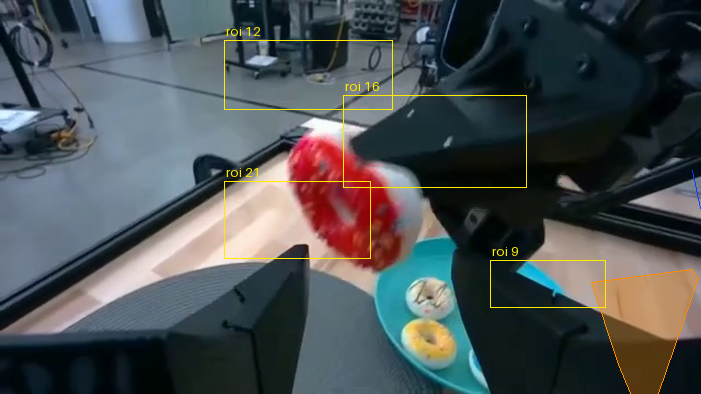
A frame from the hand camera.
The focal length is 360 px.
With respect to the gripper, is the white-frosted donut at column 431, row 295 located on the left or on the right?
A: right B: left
A
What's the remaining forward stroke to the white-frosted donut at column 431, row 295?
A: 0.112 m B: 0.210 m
B
